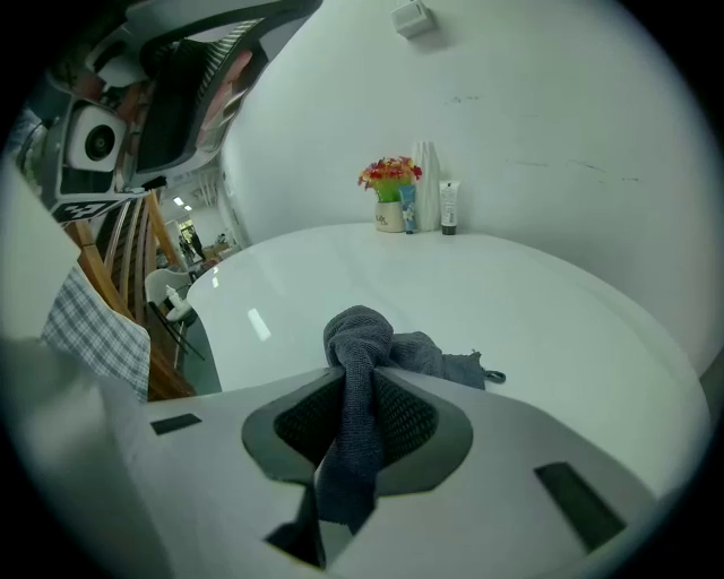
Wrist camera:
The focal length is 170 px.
The 3D distance between the point at <339, 182> and the point at <397, 173> comes to 0.332 m.
The point at <298, 134> sits 0.621 m from the camera.
The point at <339, 182> is farther from the camera than the point at <226, 288> by 0.272 m.
Straight-line distance, the point at <226, 288> to the point at <502, 380>: 0.486 m.
The distance from the camera to the point at <502, 380> is 0.101 m.
